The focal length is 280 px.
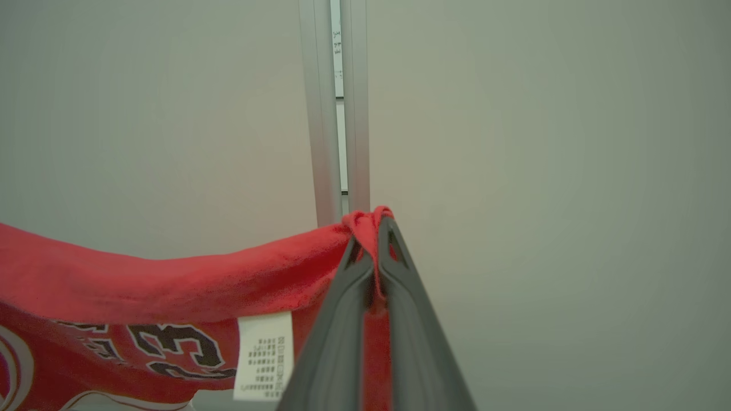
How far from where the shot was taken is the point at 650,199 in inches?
14.77

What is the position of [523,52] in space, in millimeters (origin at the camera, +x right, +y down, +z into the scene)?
(200, -190, 347)

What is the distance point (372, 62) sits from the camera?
36.1 centimetres

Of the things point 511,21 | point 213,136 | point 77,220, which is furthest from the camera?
point 77,220

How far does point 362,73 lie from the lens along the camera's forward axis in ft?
1.164

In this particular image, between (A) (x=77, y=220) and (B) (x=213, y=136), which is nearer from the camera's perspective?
(B) (x=213, y=136)

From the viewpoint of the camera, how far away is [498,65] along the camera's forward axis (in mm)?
353

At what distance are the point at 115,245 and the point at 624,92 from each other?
30.60 inches

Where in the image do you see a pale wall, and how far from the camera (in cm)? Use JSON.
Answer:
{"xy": [542, 143], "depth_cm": 37.3}

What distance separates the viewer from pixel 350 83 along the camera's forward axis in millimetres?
358

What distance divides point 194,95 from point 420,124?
307 millimetres

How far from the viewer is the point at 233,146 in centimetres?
39.3

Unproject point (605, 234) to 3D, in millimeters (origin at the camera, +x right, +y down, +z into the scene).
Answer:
(342, 44, 389)

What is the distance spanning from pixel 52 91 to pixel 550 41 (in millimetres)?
684

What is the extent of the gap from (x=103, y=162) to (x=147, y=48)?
0.602 feet

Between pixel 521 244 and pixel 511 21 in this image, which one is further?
pixel 521 244

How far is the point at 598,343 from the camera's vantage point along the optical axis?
41.5cm

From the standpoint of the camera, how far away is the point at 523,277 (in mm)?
411
